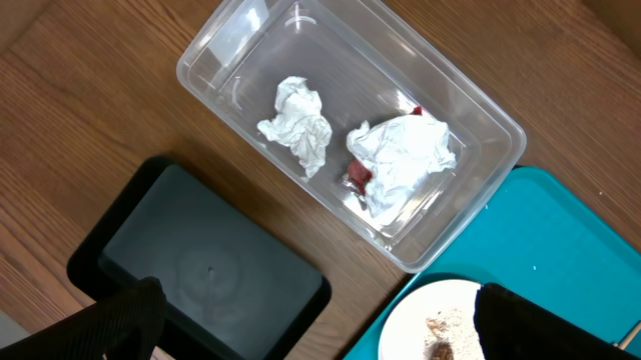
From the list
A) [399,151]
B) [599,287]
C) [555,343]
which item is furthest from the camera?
[599,287]

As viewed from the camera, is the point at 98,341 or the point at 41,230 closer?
the point at 98,341

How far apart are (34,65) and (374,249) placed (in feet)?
1.60

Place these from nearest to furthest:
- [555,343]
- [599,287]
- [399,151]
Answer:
[555,343], [399,151], [599,287]

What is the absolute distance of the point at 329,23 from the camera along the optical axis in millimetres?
408

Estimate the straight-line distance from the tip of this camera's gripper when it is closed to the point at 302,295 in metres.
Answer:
0.34

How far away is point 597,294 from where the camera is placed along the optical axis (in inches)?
17.05

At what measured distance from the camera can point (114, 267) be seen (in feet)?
1.34

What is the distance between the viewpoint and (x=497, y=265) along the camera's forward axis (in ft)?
1.40

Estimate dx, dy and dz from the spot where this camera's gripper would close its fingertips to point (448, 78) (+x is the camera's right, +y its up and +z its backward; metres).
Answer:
(0.129, 0.138, -0.233)

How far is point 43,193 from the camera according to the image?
405 millimetres

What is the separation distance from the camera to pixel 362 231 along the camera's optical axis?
0.38m

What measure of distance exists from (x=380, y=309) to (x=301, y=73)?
322mm

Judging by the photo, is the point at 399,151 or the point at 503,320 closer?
the point at 503,320

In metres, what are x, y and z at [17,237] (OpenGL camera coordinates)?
(-0.382, -0.071, -0.404)

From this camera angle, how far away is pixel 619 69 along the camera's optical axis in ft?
1.41

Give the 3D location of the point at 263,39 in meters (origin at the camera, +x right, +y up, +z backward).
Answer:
(-0.073, 0.178, -0.407)

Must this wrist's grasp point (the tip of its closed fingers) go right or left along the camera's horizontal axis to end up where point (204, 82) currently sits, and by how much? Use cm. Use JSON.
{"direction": "left", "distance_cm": 13.0}

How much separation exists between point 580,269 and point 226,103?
51.5 cm

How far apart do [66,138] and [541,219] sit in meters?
0.62

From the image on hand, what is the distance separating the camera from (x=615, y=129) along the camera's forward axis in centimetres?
43.2

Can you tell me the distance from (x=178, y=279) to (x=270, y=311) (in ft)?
0.41

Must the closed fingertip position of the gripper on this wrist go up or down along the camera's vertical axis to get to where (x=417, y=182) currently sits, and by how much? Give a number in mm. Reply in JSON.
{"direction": "up", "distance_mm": 32}

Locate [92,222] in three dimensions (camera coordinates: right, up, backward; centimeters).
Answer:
(-28.9, -5.2, -40.7)

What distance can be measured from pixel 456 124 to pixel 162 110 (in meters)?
0.37

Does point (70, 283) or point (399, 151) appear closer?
point (399, 151)

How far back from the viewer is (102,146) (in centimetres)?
40.7
